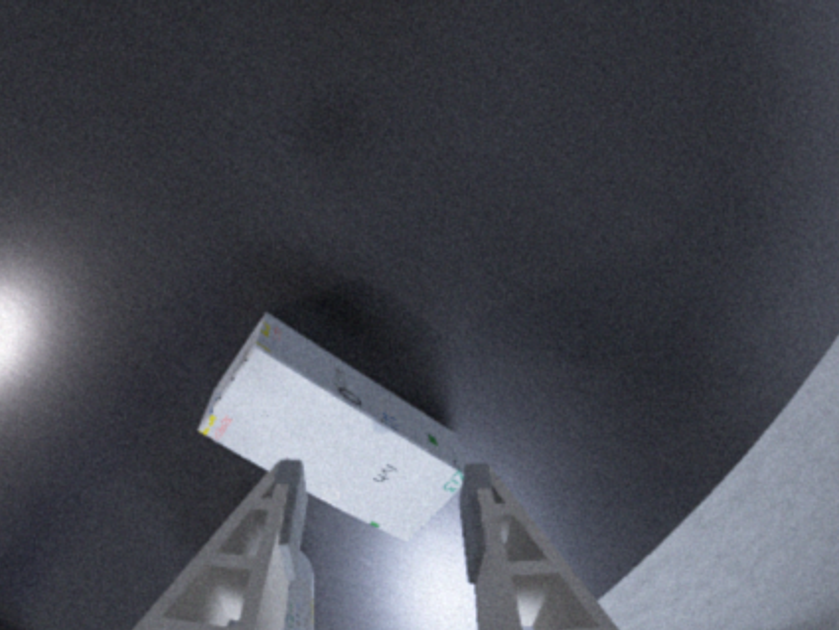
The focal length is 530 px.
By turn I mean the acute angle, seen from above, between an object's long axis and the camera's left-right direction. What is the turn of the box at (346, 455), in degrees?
39
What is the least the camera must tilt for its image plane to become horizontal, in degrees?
21
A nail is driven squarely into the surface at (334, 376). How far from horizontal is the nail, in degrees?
0
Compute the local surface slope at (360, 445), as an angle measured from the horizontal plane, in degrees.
0
